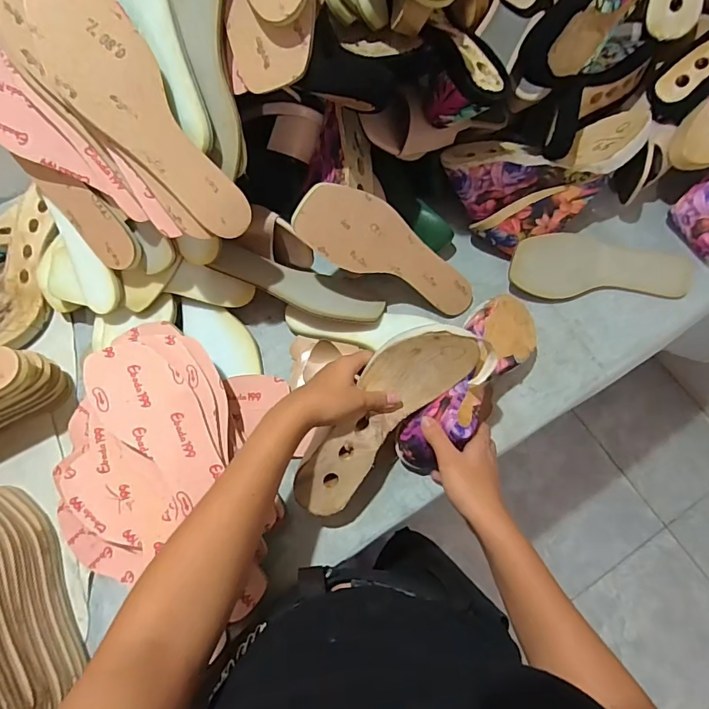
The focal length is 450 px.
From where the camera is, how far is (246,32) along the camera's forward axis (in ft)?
1.355

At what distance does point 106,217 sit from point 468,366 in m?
0.416

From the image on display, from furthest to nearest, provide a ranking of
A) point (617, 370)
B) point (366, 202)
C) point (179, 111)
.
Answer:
1. point (617, 370)
2. point (366, 202)
3. point (179, 111)

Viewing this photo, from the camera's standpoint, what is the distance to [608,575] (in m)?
1.172

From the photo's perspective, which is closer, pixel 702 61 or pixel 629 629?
pixel 702 61

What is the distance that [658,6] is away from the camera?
0.576 m

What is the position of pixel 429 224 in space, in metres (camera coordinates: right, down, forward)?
(0.098, -0.169, 0.587)

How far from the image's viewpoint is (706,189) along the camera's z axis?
59.1 centimetres

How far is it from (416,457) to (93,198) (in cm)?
44.3

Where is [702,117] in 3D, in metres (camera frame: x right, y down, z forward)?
(0.425, -0.290, 0.553)

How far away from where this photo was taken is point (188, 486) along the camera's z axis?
43.9cm

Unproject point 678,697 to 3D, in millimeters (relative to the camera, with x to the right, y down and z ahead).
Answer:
(775, 822, 1083)

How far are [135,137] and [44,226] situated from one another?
0.888 feet

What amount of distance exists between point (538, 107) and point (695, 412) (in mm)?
1154

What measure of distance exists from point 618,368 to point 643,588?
37.15 inches

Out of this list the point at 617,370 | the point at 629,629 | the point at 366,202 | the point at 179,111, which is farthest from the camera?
the point at 629,629

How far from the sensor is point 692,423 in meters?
1.328

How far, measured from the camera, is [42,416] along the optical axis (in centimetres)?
56.2

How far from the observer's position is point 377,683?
0.235 meters

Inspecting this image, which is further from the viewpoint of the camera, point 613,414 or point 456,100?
point 613,414

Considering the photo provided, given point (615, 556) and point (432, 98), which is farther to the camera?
point (615, 556)

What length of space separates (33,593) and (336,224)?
1.594 feet

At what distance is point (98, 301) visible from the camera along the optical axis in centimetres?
53.4
